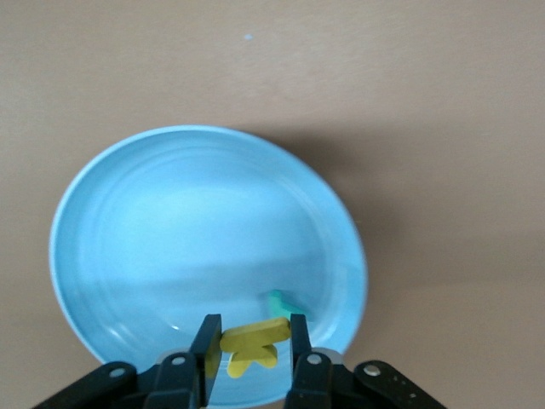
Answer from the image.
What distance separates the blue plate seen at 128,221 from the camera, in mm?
About 210 millimetres
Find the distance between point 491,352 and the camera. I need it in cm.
About 24 centimetres
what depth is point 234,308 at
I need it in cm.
About 23 centimetres
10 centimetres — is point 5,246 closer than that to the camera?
No
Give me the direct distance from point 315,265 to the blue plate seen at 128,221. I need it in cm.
About 12 centimetres
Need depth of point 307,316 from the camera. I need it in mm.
About 224 millimetres
